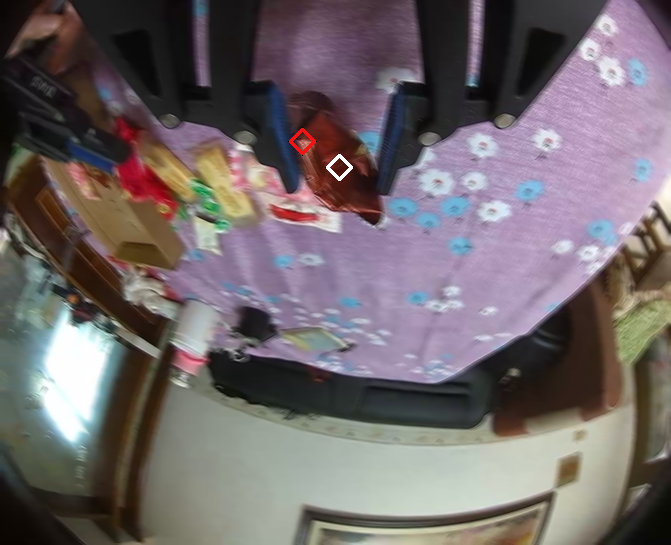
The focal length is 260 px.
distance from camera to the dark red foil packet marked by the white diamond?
about 0.099 m
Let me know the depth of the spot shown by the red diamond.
about 0.092 m
